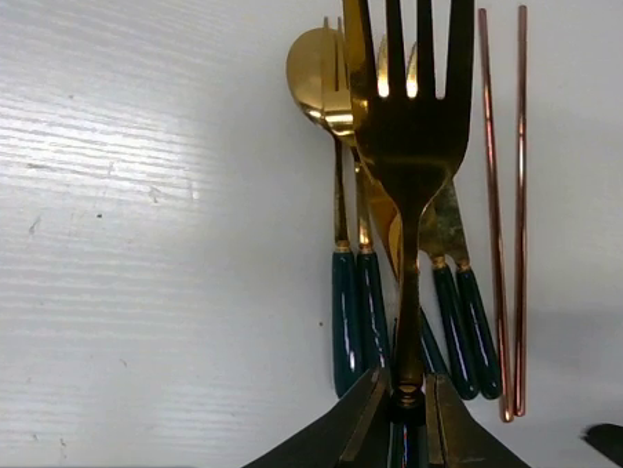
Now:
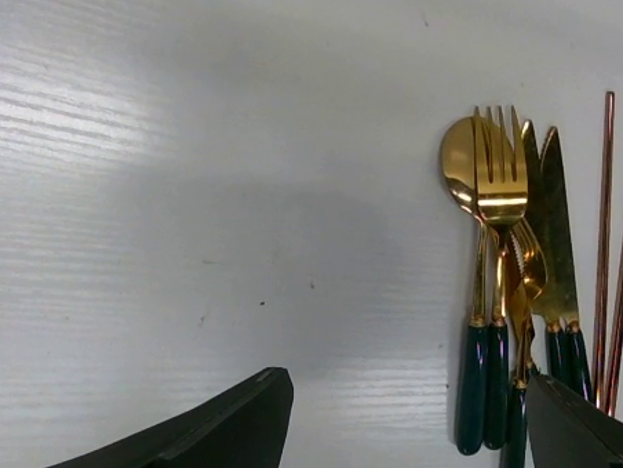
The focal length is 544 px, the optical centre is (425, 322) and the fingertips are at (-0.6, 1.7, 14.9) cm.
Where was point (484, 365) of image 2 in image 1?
[351, 296]
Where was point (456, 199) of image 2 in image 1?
[309, 116]
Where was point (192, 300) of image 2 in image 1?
[20, 204]
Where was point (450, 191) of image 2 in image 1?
[302, 107]
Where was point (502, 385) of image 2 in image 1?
[376, 322]
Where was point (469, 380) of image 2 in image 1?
[337, 313]
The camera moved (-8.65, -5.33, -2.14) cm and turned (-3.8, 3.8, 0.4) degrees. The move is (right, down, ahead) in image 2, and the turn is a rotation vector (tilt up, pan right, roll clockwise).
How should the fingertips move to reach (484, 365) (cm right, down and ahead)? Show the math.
Match in image 1: (351, 296)
Lens distortion: small
Without the rotation = (351, 296) rotated by (3.8, -3.8, -0.4) degrees = (313, 260)
Shift in x = 313 − 484 = -171 px
Pixels from centre = 313 − 425 = -112 px
Depth = (focal length × move right − pixels from centre × move ahead) / shift = (544 × (-8.65) − (-112) × (-2.14)) / (-171) = (-4705.6 − 239.68) / (-171) = -4945.28 / (-171) = 28.9 cm
Right of the camera = (x − centre x) × depth / focal length = (484 − 425) × 28.9 / 544 = 3.1 cm
Down from the camera = (y − centre y) × depth / focal length = (365 − 322) × 28.9 / 544 = 2.3 cm
From the fingertips = (right, down, depth) − fingertips = (3.1, 2.3, 28.9) − (-0.6, 1.7, 14.9) = (3.7, 0.6, 14.0) cm
Would the fingertips close on that exact spot? no
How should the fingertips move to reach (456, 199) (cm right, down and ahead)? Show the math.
Match in image 1: (309, 116)
Lens distortion: small
Without the rotation = (309, 116) rotated by (3.8, -3.8, -0.4) degrees = (265, 71)
Shift in x = 265 − 456 = -191 px
Pixels from centre = 265 − 425 = -160 px
Depth = (focal length × move right − pixels from centre × move ahead) / shift = (544 × (-8.65) − (-160) × (-2.14)) / (-191) = (-4705.6 − 342.4) / (-191) = -5048 / (-191) = 26.4 cm
Right of the camera = (x − centre x) × depth / focal length = (456 − 425) × 26.4 / 544 = 1.5 cm
Down from the camera = (y − centre y) × depth / focal length = (199 − 322) × 26.4 / 544 = -6.0 cm
From the fingertips = (right, down, depth) − fingertips = (1.5, -6.0, 26.4) − (-0.6, 1.7, 14.9) = (2.1, -7.7, 11.5) cm
Would the fingertips close on that exact spot? no
